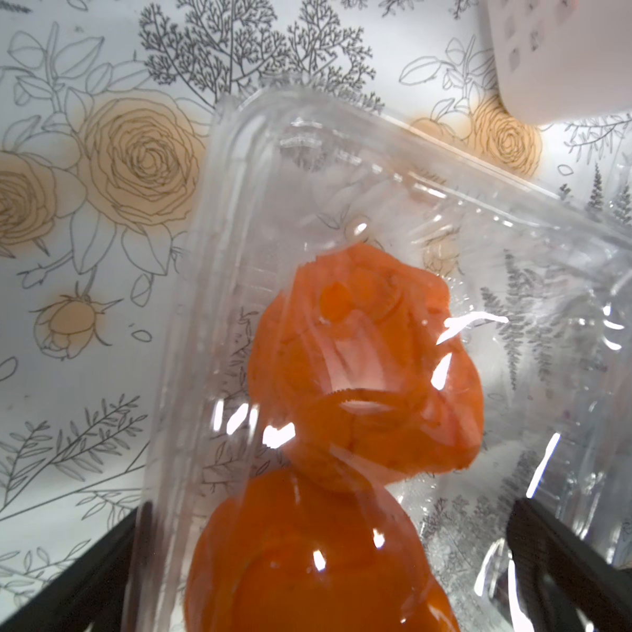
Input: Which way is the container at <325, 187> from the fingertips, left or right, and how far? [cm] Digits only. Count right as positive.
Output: -0.3
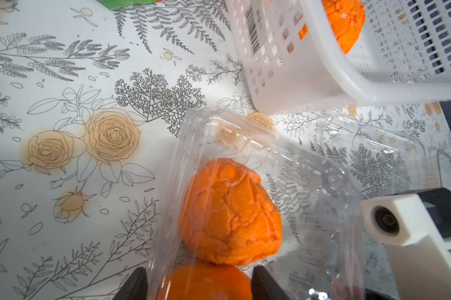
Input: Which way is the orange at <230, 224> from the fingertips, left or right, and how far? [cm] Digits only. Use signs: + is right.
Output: +2.0
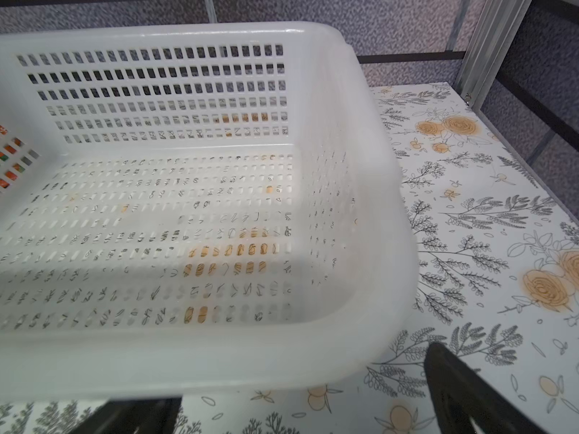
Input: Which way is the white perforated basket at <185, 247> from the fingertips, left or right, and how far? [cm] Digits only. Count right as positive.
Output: -9.9
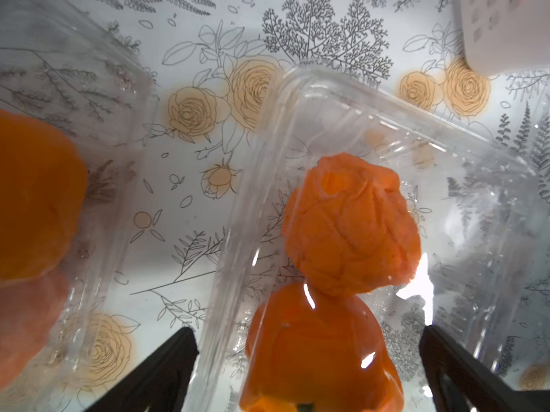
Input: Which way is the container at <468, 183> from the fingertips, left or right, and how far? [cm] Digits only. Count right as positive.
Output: +12.1
